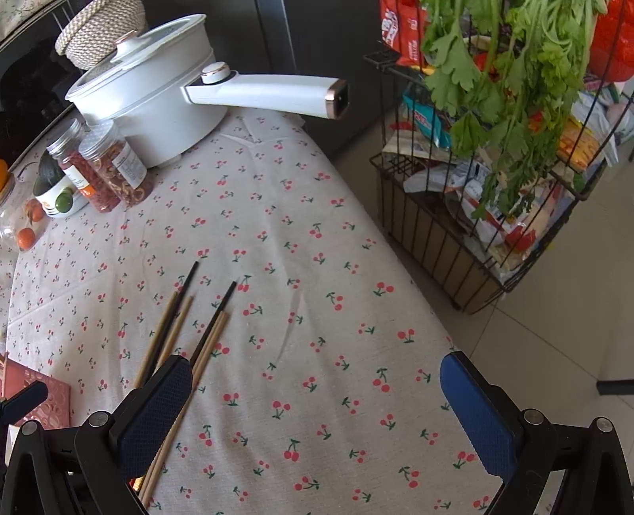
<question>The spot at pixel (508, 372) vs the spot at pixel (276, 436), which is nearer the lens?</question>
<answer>the spot at pixel (276, 436)</answer>
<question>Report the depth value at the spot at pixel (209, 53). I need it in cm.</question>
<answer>approx. 31.4 cm</answer>
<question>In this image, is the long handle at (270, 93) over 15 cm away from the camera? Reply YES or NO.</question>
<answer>YES</answer>
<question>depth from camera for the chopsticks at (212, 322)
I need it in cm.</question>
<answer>approx. 25.3 cm</answer>
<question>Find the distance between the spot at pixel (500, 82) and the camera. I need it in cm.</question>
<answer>approx. 12.6 cm</answer>
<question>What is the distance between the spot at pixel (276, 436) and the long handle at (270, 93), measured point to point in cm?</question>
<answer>approx. 31.6 cm</answer>
